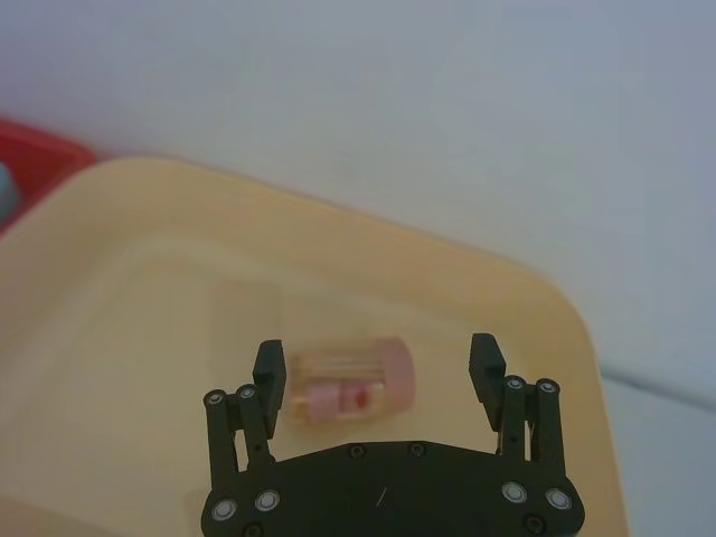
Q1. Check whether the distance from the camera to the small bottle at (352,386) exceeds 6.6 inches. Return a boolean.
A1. true

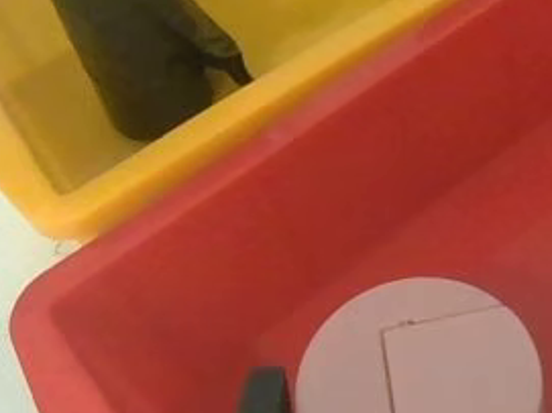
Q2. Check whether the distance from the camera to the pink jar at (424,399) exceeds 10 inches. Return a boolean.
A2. false

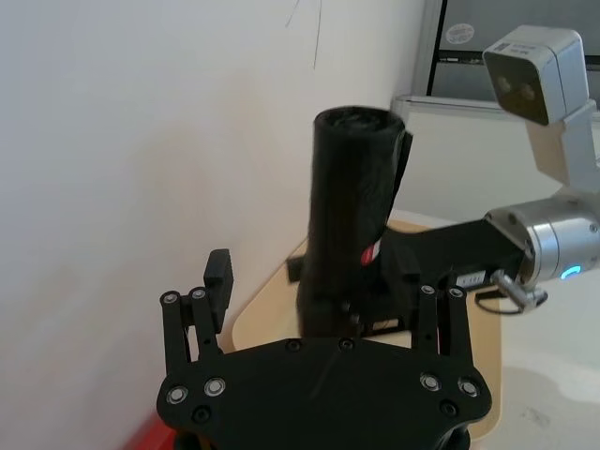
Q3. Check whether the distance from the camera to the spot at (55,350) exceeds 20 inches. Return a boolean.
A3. false

